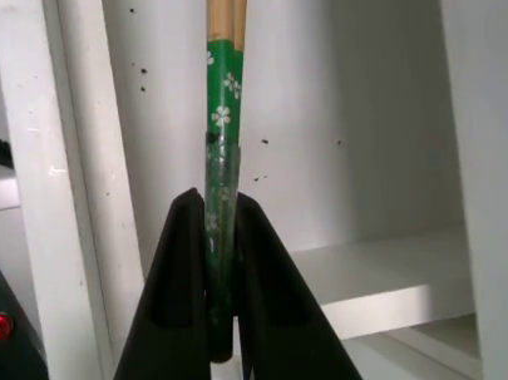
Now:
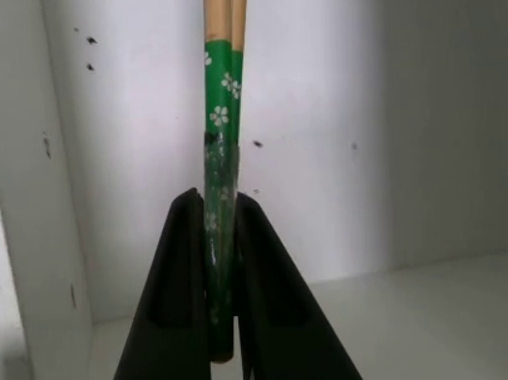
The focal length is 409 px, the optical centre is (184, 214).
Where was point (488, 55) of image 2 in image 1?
[415, 69]
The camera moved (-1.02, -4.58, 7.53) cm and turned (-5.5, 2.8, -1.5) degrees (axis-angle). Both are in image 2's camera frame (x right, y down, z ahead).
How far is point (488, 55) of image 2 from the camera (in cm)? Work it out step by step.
In image 1: (415, 69)
Lens distortion: too large to triangulate
Estimated depth ~ 23.6 cm
